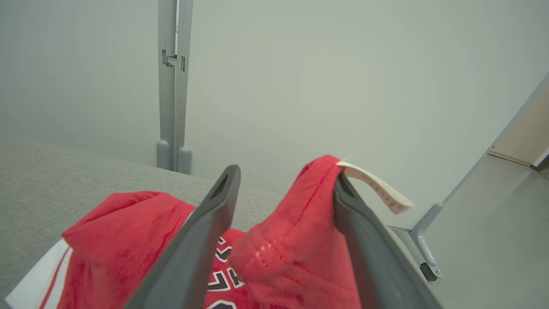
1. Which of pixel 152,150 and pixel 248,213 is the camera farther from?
Pixel 152,150.
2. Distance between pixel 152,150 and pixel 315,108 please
53.4 centimeters.
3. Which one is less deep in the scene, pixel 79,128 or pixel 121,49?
Pixel 121,49.
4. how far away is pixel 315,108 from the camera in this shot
60.4 centimeters.
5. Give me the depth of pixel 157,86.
58.1 centimeters.
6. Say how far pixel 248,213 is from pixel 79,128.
66.6 centimeters.
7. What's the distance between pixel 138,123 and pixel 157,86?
14.0 centimeters.
